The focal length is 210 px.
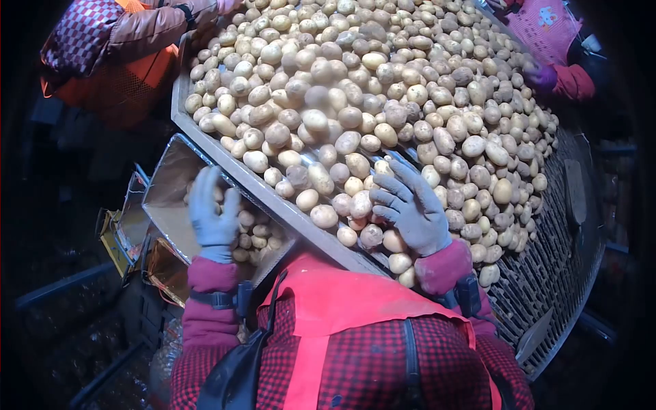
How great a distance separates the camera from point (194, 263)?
0.296 metres

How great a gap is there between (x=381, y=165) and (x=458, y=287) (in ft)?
0.836

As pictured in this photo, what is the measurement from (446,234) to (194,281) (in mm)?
416

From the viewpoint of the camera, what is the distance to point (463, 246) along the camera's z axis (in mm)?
273

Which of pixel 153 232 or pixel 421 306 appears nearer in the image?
pixel 421 306

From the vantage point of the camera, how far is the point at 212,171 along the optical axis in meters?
0.313

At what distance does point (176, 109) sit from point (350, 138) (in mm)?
424

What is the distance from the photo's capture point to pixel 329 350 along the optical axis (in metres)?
0.150

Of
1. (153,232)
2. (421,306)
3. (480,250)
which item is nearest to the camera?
(421,306)

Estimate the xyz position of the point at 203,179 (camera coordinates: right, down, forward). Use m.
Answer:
(-0.201, -0.048, 0.312)

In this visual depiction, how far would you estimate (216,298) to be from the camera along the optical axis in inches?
11.88

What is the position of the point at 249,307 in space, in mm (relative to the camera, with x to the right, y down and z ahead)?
(-175, 240, 443)

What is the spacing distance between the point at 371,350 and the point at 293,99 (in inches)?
15.99

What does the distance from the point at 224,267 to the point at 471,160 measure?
19.83 inches

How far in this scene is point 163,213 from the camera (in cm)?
48.6

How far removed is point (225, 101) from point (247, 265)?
1.600 ft

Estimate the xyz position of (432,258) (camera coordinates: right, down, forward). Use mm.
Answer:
(174, 80, 295)

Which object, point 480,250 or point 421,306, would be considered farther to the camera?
point 480,250

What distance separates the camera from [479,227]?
34.4 cm

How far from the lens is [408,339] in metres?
0.145

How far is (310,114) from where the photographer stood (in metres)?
0.343

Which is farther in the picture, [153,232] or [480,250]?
[153,232]

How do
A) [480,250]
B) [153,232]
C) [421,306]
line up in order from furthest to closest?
[153,232], [480,250], [421,306]
